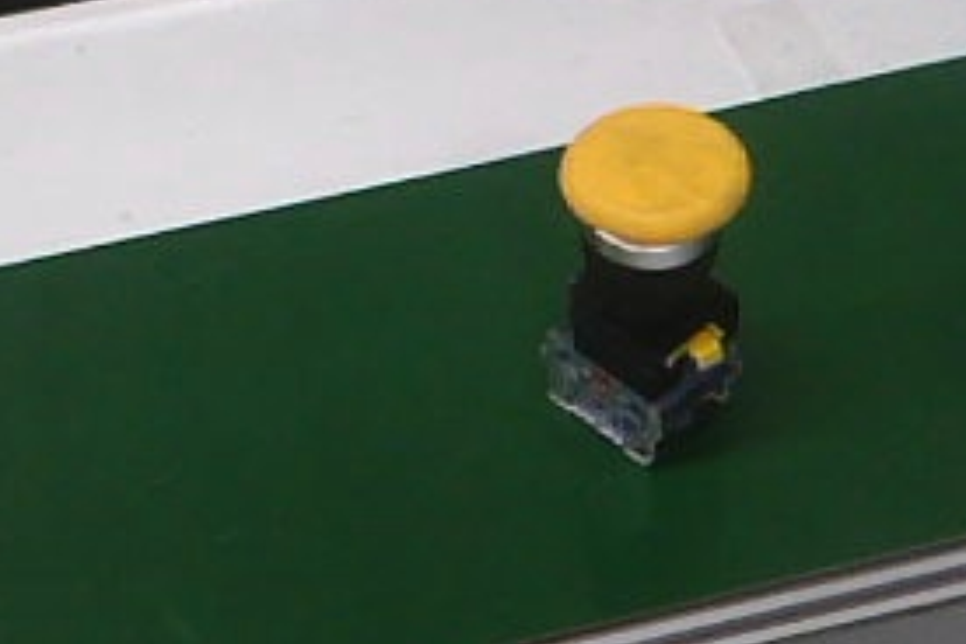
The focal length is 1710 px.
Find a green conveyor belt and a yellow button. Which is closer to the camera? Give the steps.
Green conveyor belt: pixel (5, 519), depth ≈ 39.4 cm
Yellow button: pixel (652, 176), depth ≈ 34.0 cm
Depths: 34.0 < 39.4
Answer: yellow button
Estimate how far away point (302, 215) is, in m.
0.449
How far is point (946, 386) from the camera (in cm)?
39.7
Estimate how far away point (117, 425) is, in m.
0.410
